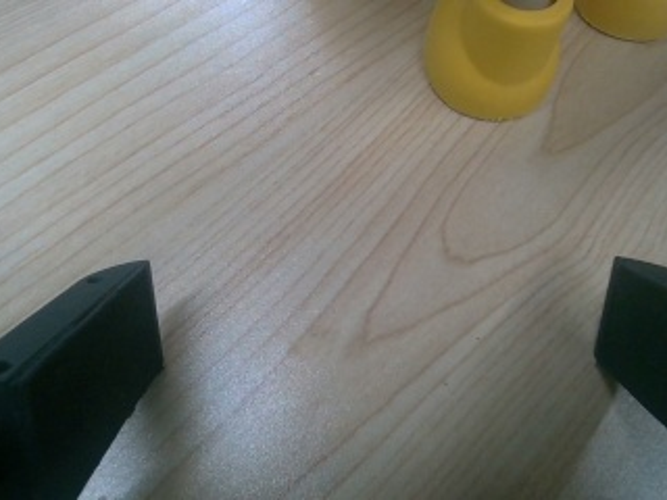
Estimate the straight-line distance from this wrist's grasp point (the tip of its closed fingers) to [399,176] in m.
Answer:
0.028

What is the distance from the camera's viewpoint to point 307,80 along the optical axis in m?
0.132

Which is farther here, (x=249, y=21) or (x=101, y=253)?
(x=249, y=21)

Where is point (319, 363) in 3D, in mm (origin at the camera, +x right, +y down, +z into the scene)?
(-3, 25, 98)

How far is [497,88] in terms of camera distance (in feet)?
0.384

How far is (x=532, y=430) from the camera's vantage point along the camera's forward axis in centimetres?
9.2

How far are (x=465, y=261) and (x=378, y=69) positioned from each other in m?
0.065

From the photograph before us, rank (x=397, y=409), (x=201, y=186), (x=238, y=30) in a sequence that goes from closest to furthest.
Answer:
(x=397, y=409) → (x=201, y=186) → (x=238, y=30)

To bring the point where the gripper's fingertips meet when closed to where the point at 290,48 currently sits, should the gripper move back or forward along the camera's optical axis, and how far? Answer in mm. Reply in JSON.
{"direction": "forward", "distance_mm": 24}

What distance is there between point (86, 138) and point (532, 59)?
0.119 m

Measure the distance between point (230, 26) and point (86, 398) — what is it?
121 millimetres

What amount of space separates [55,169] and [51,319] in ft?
0.241

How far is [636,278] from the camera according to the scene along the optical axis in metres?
0.076

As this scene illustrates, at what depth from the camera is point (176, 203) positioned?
0.115 m

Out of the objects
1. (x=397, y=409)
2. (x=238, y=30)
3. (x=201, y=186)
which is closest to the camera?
(x=397, y=409)

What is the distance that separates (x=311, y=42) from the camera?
139 mm

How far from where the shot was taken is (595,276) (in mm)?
106

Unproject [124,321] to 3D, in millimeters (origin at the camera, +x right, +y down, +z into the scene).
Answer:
(-34, 12, 73)

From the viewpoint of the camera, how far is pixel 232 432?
9.2 cm

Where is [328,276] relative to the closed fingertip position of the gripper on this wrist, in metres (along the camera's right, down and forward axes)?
(-0.010, -0.001, -0.007)

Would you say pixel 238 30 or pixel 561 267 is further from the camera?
pixel 238 30

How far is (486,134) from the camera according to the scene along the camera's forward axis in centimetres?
12.4

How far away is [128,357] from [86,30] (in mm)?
120

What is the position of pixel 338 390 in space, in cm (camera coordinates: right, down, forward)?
(0.1, 3.0, 9.5)

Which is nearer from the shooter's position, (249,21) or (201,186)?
(201,186)

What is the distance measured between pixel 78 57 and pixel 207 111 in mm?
48

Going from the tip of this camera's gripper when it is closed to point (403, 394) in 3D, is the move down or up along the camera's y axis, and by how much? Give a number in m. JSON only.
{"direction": "down", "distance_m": 0.023}
